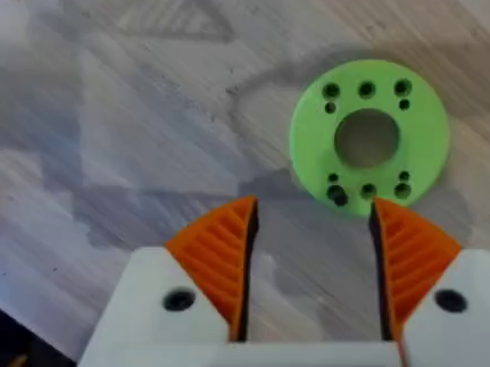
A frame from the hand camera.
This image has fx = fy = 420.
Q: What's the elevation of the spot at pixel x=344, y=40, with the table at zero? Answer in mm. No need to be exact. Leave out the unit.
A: 0
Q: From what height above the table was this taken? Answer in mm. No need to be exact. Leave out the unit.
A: 252
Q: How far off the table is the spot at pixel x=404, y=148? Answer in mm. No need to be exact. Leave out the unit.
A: 19
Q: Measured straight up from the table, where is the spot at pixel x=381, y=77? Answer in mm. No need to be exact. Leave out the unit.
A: 20
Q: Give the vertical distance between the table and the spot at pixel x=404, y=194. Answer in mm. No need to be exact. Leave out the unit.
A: 16
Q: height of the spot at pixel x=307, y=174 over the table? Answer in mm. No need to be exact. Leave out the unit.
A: 20
